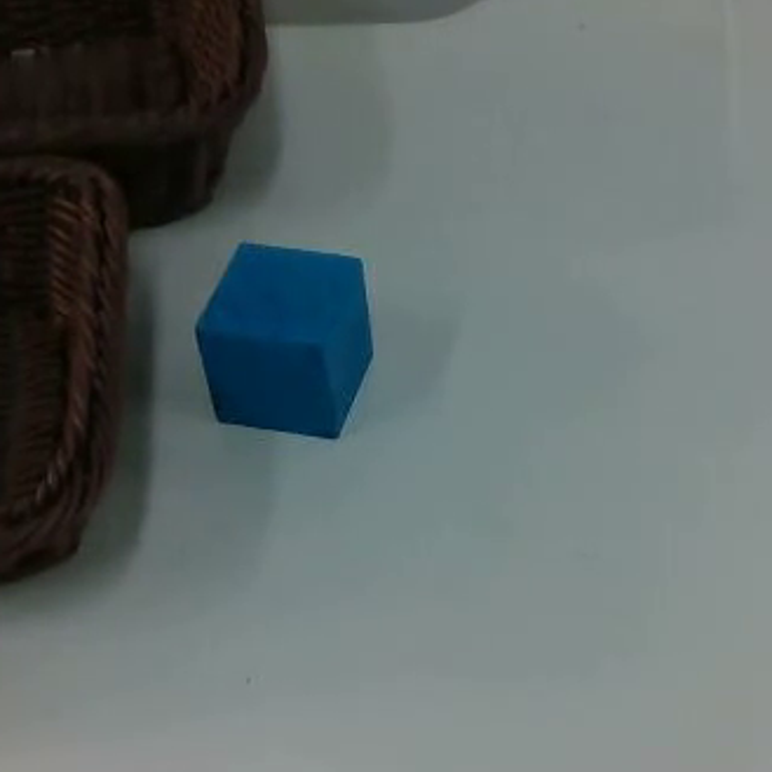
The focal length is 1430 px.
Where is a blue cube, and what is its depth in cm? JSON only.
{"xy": [287, 339], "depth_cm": 50.4}
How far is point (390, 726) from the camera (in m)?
0.455
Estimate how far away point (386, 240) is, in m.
0.612
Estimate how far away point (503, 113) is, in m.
0.666
